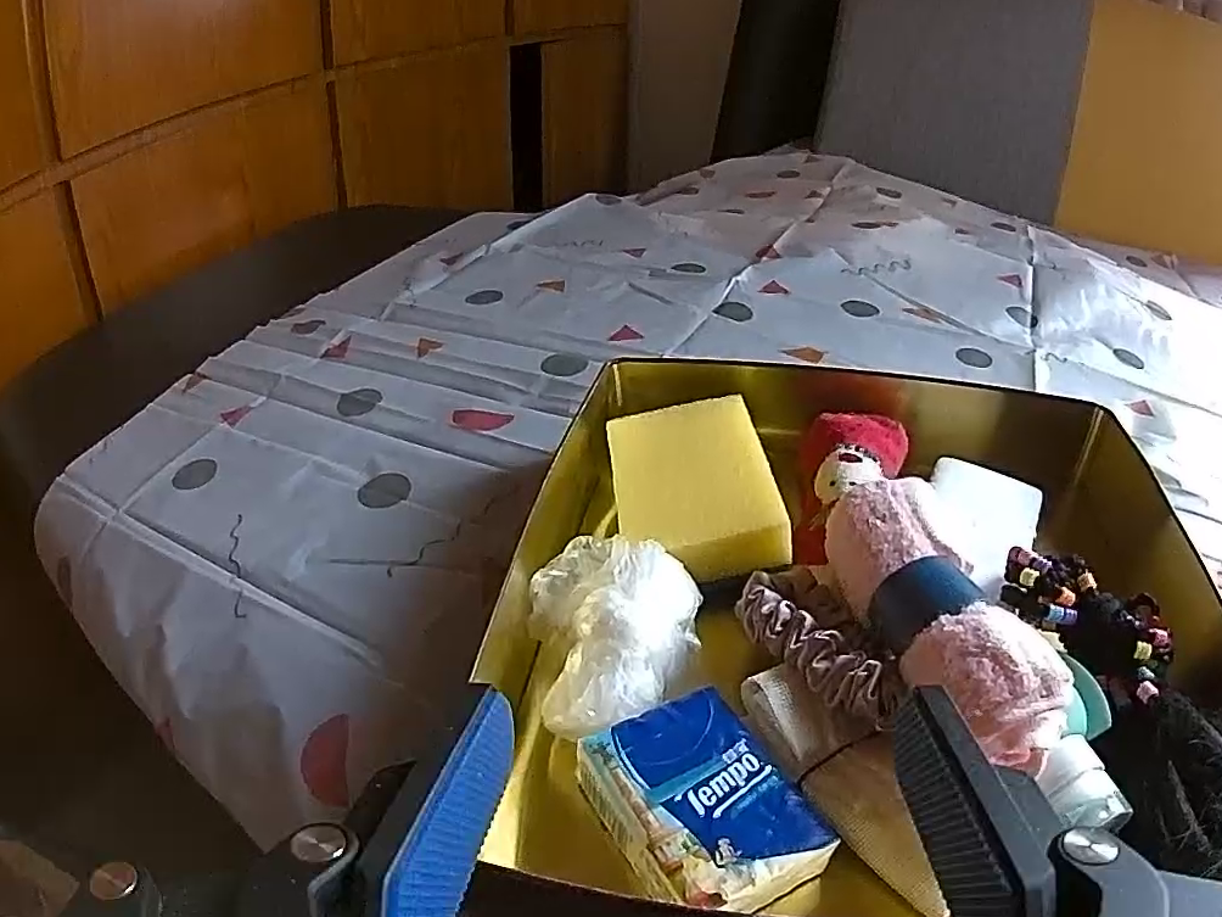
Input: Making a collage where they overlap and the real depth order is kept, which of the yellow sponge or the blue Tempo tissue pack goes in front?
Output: the blue Tempo tissue pack
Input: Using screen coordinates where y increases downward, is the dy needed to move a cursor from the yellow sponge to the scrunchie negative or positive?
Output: positive
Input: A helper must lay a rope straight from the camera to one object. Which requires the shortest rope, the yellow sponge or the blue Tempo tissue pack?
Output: the blue Tempo tissue pack
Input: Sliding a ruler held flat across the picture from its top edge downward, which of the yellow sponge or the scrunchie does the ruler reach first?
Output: the yellow sponge
